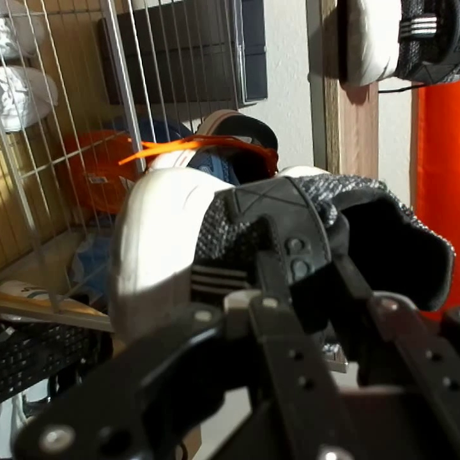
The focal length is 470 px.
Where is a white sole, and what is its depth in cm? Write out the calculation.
Position in the image: (372, 46)
Endpoints: (348, 41), (399, 44)
Apparent span = √((399 - 348)² + (44 - 41)²) = 51 px
Actual span ≈ 3.8 cm
Distance from the camera = focal length × actual span / apparent span = 470 × 3.8 / 51 = 35.0 cm
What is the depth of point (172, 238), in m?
0.169
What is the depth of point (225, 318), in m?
0.125
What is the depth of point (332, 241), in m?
0.163
